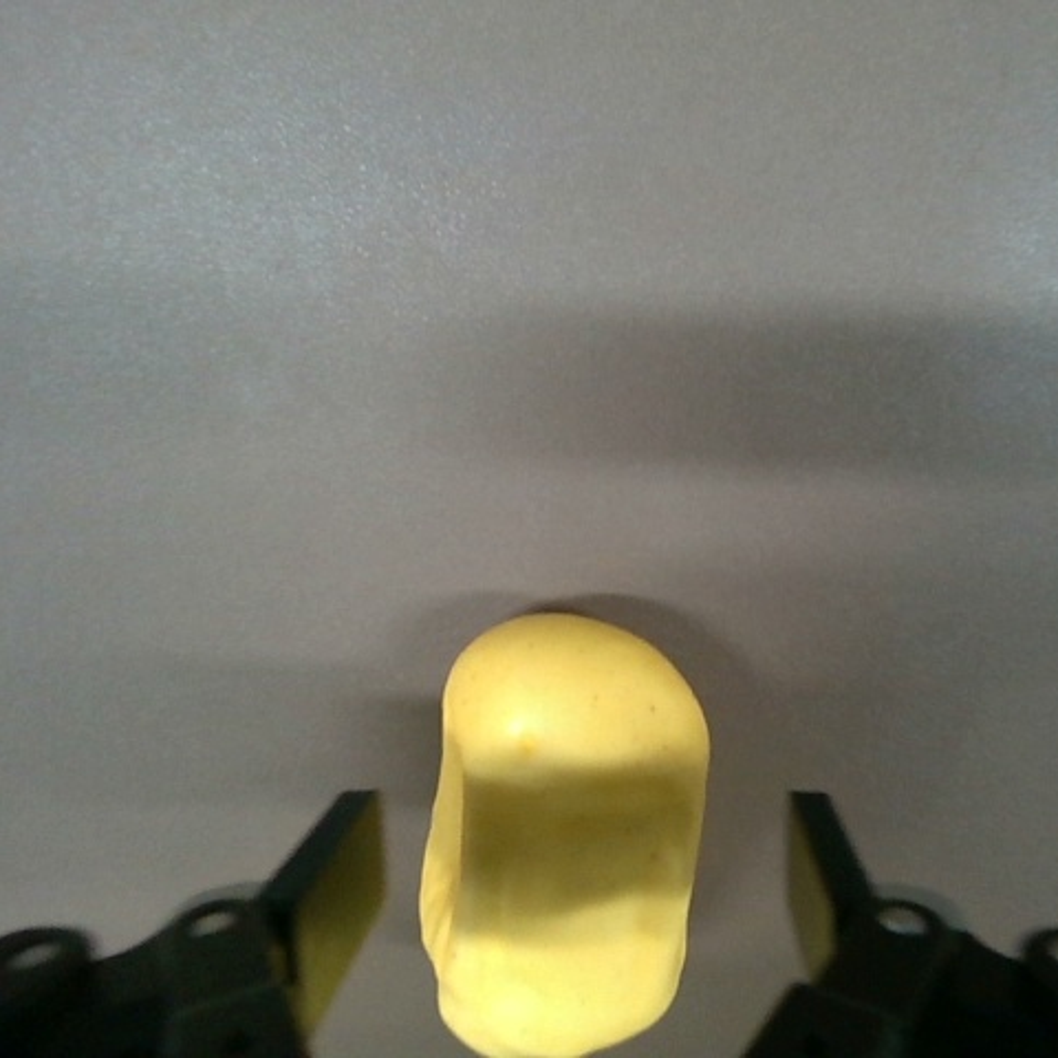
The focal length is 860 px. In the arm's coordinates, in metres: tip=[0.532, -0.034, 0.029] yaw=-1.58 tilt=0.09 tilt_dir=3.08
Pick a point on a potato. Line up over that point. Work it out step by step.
Potato: at (565, 860)
Spot straight below the gripper: (585, 861)
Gap right in the image: about -0.003 m
Gap up in the image: about 0.005 m
Image right, in the arm's axes = (cos(yaw), sin(yaw)) = (cos(-1.58), sin(-1.58)) = (-0.009, -1.000)
Image up, in the arm's axes = (-sin(yaw), cos(yaw)) = (1.000, -0.009)
Move = gap right * image right + gap up * image up = -0.003 * (-0.009, -1.000) + 0.005 * (1.000, -0.009) = (0.005, 0.003) m
New position = tip + move = (0.532, -0.034) + (0.005, 0.003) = (0.537, -0.031) m
Distance to move = sqrt(0.005^2 + 0.003^2) = 0.006 m
Lined up to begin with (within 0.02 m)? 0.006 < 0.02, so yes
